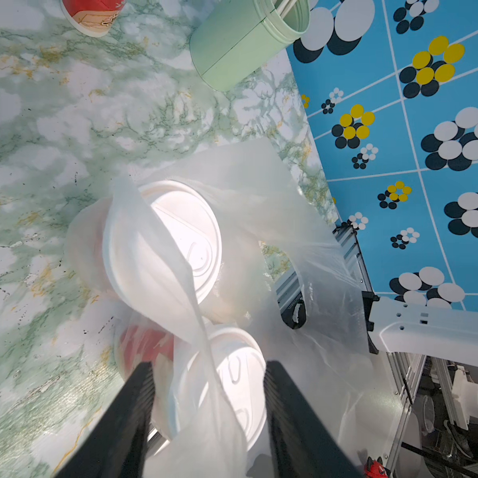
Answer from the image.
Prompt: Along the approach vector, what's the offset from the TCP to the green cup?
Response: 0.379 m

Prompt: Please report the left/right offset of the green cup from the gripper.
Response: Right by 0.055 m

